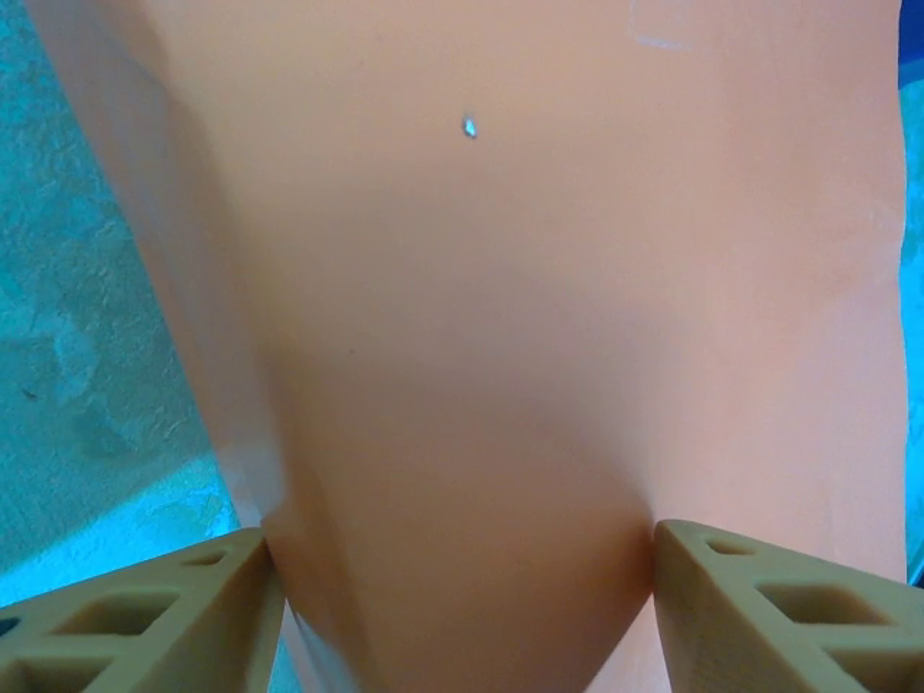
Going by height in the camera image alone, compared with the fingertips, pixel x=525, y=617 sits lower.
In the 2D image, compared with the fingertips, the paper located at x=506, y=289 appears higher.
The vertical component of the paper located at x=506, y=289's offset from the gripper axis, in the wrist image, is 4 cm up.
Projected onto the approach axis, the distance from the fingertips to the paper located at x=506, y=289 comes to 2 cm.
